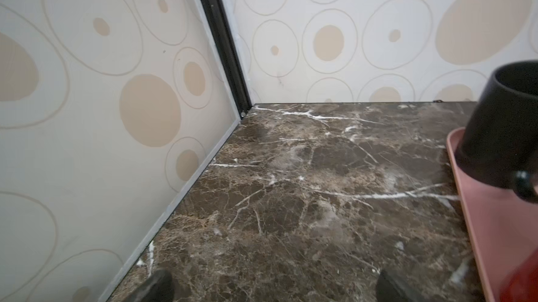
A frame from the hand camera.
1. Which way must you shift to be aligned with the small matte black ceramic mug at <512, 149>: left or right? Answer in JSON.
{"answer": "right"}
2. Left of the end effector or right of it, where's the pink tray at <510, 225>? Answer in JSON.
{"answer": "right"}
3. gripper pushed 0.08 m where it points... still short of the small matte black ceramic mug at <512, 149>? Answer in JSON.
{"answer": true}
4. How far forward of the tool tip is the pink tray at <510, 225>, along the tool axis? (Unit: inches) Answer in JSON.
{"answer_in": 3.3}
